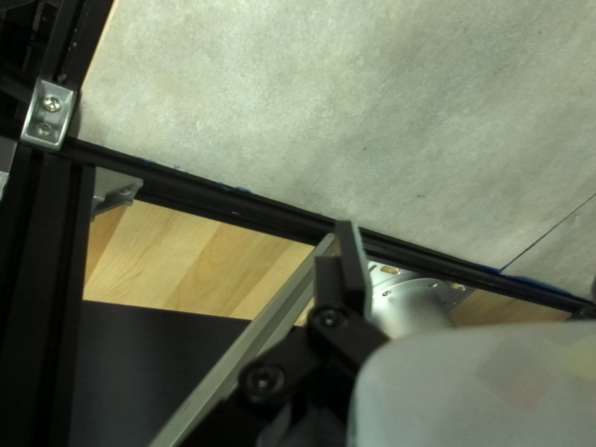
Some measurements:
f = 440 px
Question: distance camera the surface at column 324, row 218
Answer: 37.1 centimetres

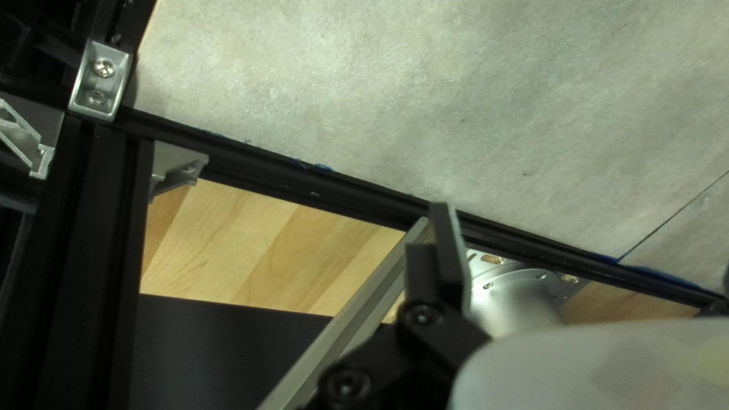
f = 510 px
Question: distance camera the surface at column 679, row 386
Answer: 6.8 centimetres

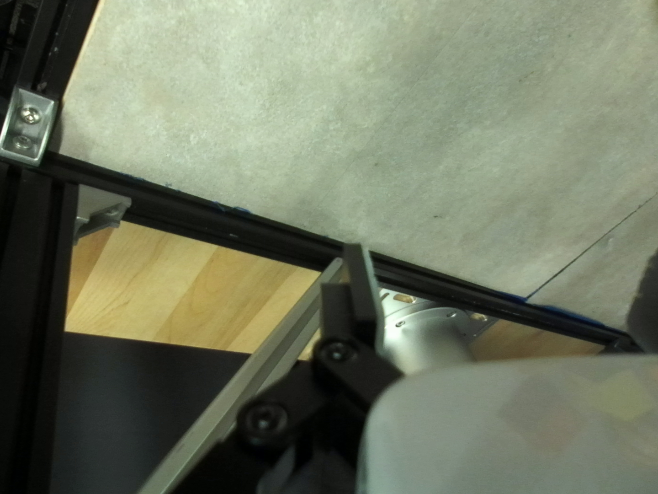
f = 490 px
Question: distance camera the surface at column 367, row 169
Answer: 33.5 centimetres

